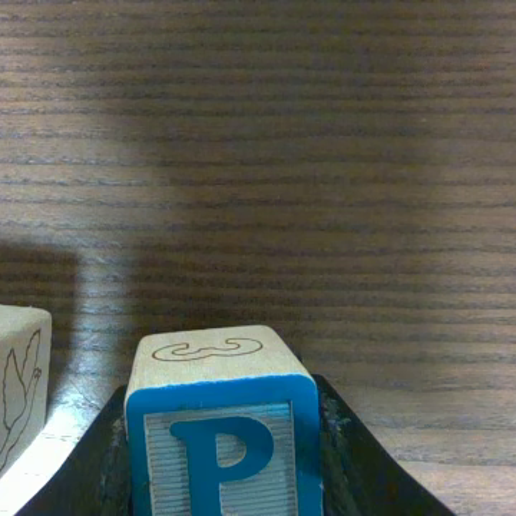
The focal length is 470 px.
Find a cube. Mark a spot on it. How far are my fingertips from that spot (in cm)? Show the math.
Where the fingertips would meet: at (209, 426), depth ~ 9.5 cm
Cube: at (222, 402), depth ~ 7.1 cm
Forward = object depth - fingertip depth = 7.1 - 9.5 = -2.4 cm
Right of the fingertips ~ 0.2 cm
Down from the fingertips ~ -1.2 cm
Total distance = sqrt(forward**2 + right**2 + down**2) = sqrt((-2.4)**2 + 0.2**2 + (-1.2)**2) = 2.7 cm
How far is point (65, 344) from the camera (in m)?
0.108
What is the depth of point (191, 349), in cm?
8.9
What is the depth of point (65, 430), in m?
0.108
